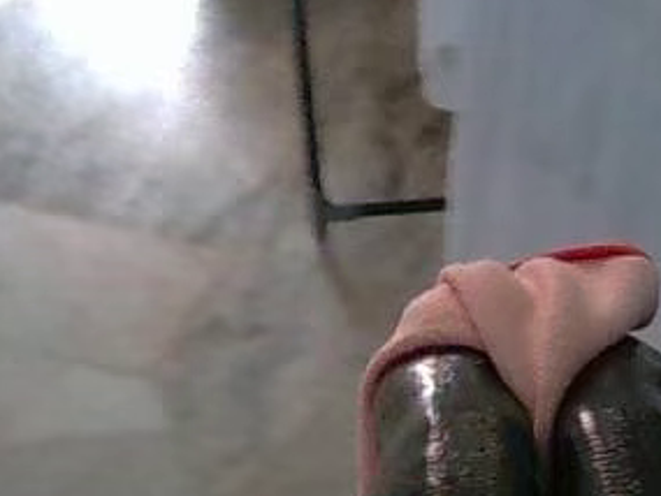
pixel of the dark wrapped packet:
not in the image
depth reading for the point at (147, 170) (millimeters):
1164
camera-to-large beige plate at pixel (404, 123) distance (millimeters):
no large beige plate in this image
